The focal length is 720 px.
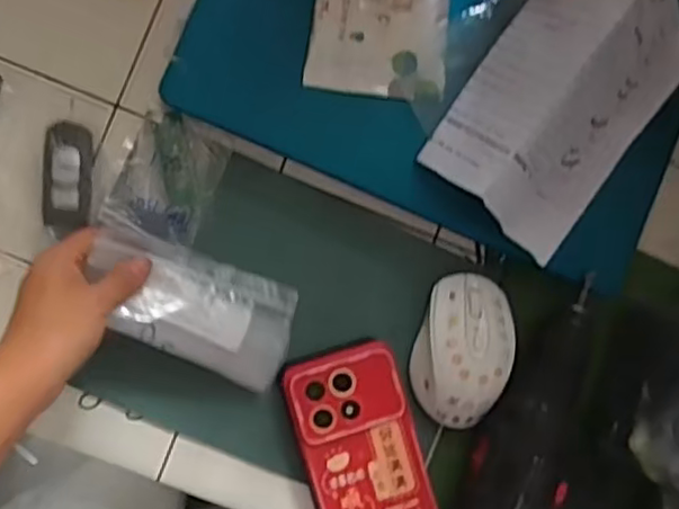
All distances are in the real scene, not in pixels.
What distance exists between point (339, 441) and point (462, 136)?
21.3 cm

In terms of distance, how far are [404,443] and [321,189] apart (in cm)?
17.9

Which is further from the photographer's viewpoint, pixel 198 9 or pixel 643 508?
pixel 643 508

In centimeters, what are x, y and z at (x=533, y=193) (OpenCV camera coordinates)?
(12.4, -4.0, 47.7)

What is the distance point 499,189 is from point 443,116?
0.064m

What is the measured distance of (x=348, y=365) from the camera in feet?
1.560

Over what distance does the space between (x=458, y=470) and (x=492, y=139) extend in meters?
0.222

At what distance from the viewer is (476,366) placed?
1.575 feet

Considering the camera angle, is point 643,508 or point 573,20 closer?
point 573,20

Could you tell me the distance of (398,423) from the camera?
48.6 centimetres

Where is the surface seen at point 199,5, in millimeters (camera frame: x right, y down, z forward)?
(-92, -164, 462)

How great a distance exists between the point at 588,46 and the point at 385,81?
12.5 cm

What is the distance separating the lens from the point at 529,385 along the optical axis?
48.7cm

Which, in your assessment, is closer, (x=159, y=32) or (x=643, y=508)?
(x=159, y=32)

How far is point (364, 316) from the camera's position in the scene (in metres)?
0.510

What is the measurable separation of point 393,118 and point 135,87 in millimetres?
174

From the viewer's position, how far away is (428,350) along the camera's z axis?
0.488 m

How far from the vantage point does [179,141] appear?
0.471 m

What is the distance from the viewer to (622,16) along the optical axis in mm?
459

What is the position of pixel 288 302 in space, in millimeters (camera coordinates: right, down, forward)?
(-34, 32, 478)

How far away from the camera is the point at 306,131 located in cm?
48.9
